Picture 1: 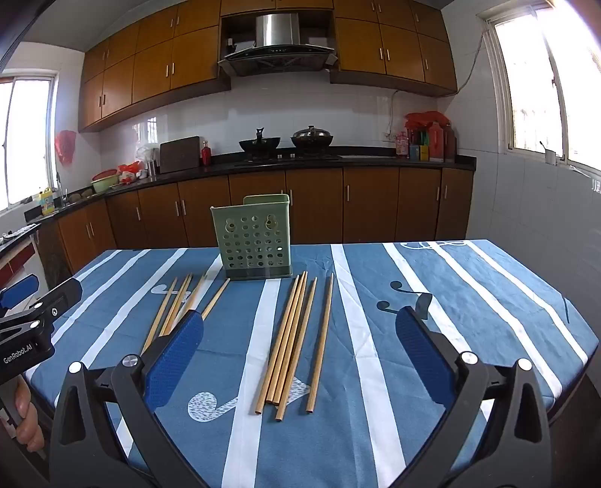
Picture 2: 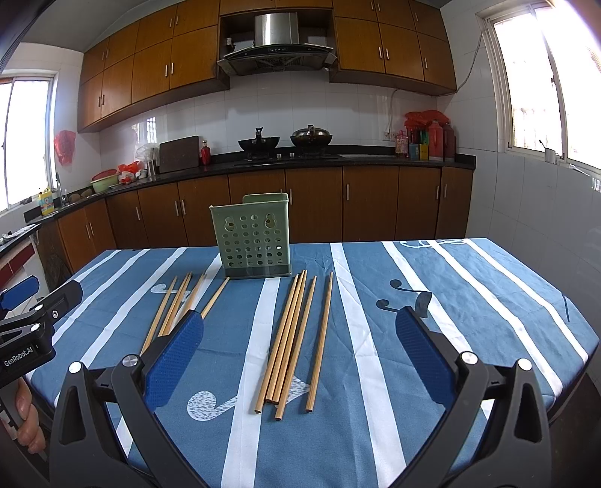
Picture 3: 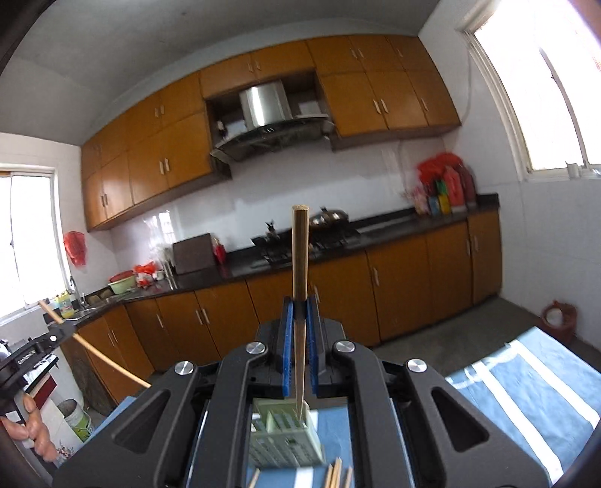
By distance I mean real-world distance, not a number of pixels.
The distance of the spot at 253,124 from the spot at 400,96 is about 1157 millimeters.
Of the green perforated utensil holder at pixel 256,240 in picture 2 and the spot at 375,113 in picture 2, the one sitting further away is the spot at 375,113 in picture 2.
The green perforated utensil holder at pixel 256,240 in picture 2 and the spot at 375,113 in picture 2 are 1995 millimeters apart.
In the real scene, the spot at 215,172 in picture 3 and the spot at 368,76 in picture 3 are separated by 1396 millimeters, point to point.
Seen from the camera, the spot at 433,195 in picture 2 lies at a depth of 1546 millimeters.
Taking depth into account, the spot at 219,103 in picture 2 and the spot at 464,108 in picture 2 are 2177 millimeters apart.
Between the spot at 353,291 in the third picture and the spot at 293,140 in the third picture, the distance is 1223 millimeters.
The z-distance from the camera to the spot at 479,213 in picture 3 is 1296 millimeters.
